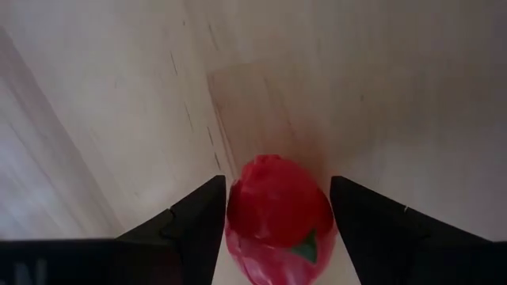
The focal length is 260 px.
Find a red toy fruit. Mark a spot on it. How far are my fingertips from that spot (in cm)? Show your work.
Where the fingertips would meet: pixel (279, 189), depth ~ 11.0 cm
Red toy fruit: pixel (279, 213), depth ~ 9.2 cm
Forward = object depth - fingertip depth = 9.2 - 11.0 = -1.8 cm
Right of the fingertips ~ -0.2 cm
Down from the fingertips ~ 0.5 cm
Total distance = sqrt(forward**2 + right**2 + down**2) = sqrt((-1.8)**2 + (-0.2)**2 + 0.5**2) = 1.9 cm
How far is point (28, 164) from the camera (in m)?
0.193
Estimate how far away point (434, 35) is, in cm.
8.4
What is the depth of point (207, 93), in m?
0.119
